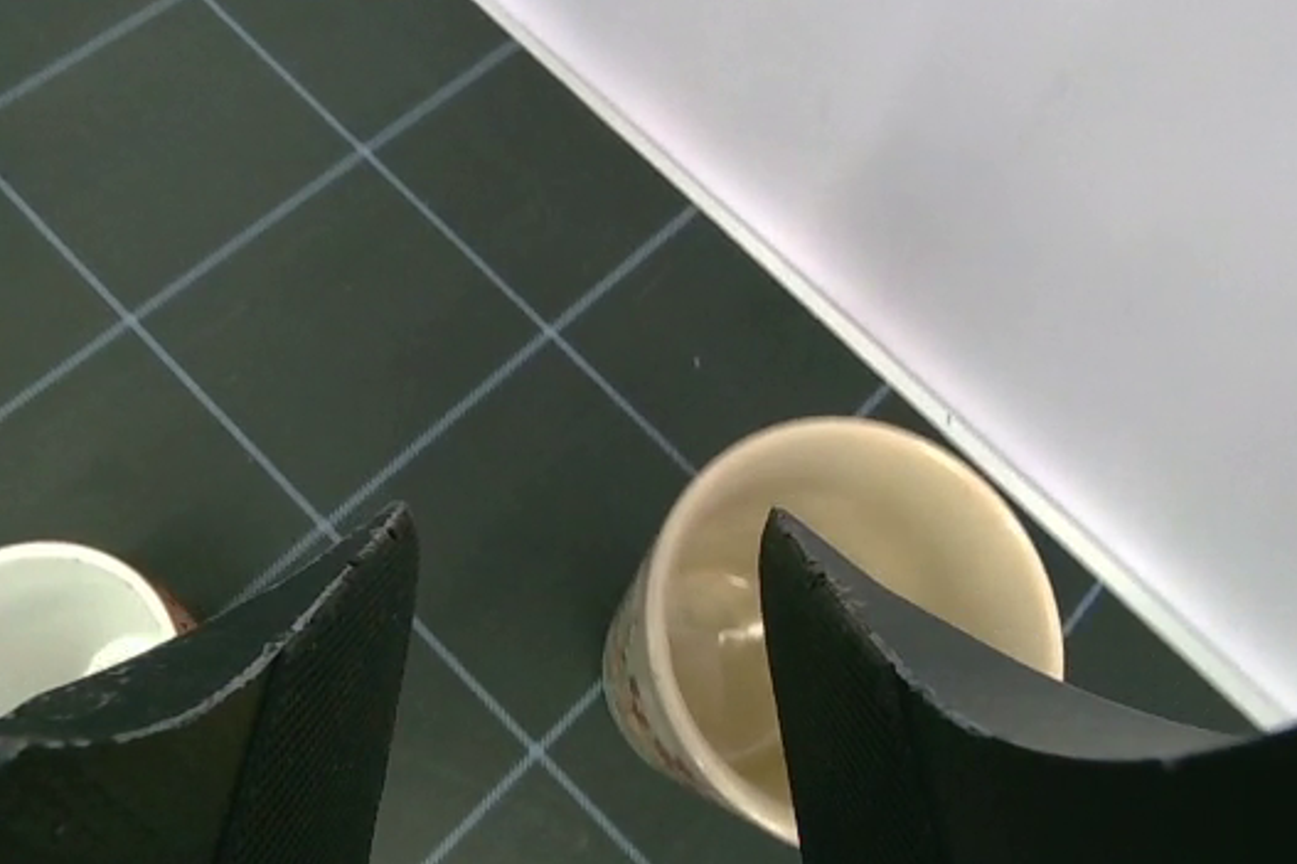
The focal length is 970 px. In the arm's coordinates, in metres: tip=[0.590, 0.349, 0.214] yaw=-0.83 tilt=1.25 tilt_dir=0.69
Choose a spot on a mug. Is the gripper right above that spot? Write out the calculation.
Mug: pixel (904, 508)
Spot straight below the gripper: (508, 669)
Gap right in the image: about 0.084 m
Gap up in the image: about 0.025 m
Image right, in the arm's axes = (cos(yaw), sin(yaw)) = (cos(-0.83), sin(-0.83)) = (0.675, -0.738)
Image up, in the arm's axes = (-sin(yaw), cos(yaw)) = (0.738, 0.675)
Move = gap right * image right + gap up * image up = 0.084 * (0.675, -0.738) + 0.025 * (0.738, 0.675) = (0.075, -0.045) m
Target = tip + move = (0.590, 0.349) + (0.075, -0.045) = (0.665, 0.304) m
Length of the move = sqrt(0.075^2 + (-0.045)^2) = 0.087 m
Lined up (within 0.02 m)? 0.087 >= 0.02, so no
